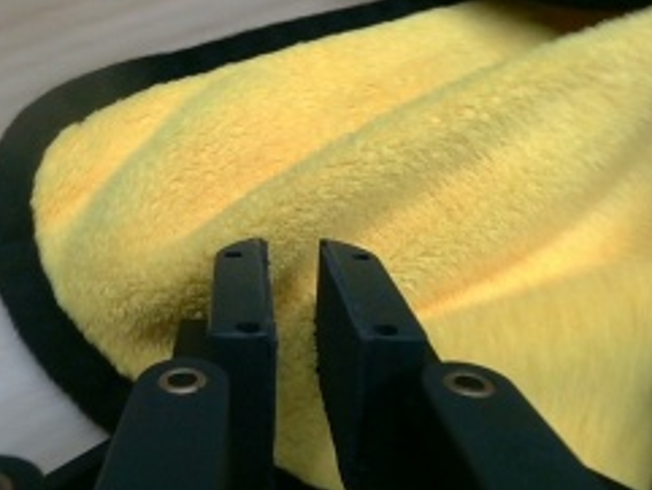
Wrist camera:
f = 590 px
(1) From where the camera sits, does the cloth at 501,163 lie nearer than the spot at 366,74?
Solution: Yes.
